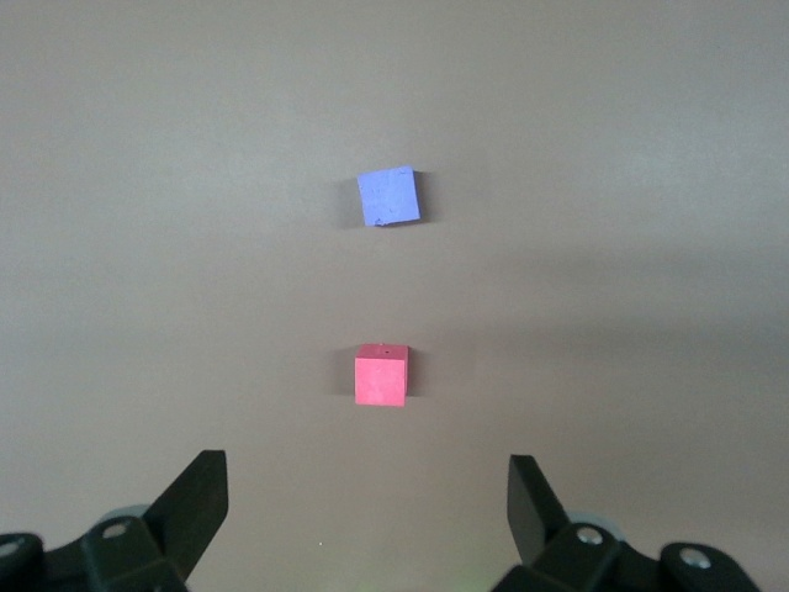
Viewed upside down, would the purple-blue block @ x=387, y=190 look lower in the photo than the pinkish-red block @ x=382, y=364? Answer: yes
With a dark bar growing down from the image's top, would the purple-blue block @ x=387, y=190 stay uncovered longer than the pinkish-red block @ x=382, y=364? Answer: no
